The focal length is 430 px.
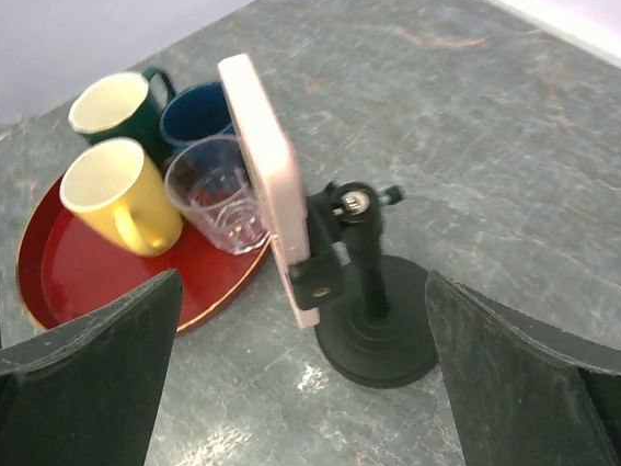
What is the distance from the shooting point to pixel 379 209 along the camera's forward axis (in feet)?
0.721

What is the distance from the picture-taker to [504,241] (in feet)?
1.238

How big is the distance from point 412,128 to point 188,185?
24.7 cm

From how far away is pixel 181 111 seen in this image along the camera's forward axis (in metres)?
0.449

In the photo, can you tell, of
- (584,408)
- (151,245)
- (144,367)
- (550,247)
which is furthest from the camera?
(151,245)

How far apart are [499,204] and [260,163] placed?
32.0cm

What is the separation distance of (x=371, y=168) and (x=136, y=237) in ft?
0.796

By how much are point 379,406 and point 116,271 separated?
11.71 inches

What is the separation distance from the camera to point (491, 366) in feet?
0.325

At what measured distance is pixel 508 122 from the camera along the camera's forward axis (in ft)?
1.468

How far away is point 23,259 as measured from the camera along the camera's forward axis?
458 millimetres

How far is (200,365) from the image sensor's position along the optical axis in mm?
376

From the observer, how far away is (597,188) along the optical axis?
38.6 cm

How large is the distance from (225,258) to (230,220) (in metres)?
0.065

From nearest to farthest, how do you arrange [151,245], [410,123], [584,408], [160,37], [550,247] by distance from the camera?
1. [584,408]
2. [550,247]
3. [151,245]
4. [410,123]
5. [160,37]

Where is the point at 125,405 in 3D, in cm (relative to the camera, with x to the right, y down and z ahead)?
(-4.5, 4.2, 10.5)

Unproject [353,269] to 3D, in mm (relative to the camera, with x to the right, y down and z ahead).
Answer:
(37, 31, 376)

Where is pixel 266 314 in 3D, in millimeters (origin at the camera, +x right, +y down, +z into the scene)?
(-40, 73, 389)

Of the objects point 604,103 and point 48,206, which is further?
point 48,206

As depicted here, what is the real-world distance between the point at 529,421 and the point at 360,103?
0.467 meters

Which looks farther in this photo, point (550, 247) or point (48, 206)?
point (48, 206)

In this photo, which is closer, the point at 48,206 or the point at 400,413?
the point at 400,413

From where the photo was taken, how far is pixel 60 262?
0.472m
